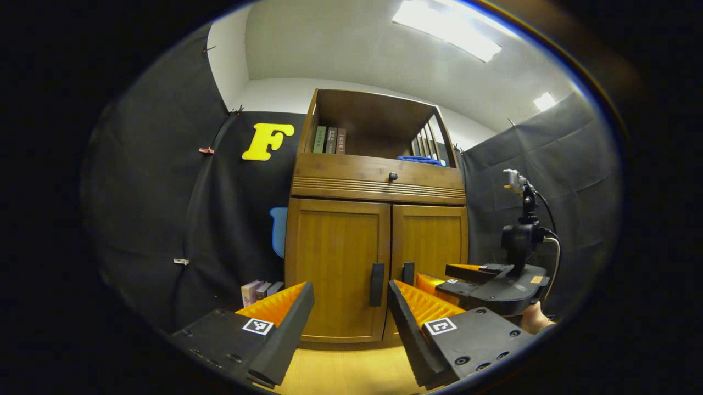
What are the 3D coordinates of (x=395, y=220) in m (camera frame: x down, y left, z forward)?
(0.064, -0.128, 0.464)

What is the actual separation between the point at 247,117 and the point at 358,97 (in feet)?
2.64

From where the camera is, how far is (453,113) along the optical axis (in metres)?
1.92

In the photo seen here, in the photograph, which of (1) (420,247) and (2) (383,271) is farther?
(1) (420,247)

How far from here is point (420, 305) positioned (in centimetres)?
9.3

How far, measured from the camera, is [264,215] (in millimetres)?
836

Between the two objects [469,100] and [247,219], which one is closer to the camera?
[247,219]

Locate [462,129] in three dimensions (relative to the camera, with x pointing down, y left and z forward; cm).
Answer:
(-107.8, -152.7, 182.8)

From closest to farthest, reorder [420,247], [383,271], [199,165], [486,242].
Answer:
1. [383,271]
2. [420,247]
3. [199,165]
4. [486,242]

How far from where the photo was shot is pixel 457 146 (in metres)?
1.38

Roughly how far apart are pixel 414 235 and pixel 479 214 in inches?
38.62

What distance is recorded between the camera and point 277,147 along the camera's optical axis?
3.068 ft

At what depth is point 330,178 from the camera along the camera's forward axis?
48.2 cm

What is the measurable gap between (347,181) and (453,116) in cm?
240.7

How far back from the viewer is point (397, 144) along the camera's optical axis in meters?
0.99

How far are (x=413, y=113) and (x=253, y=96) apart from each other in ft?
6.22

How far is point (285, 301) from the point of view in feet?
0.34
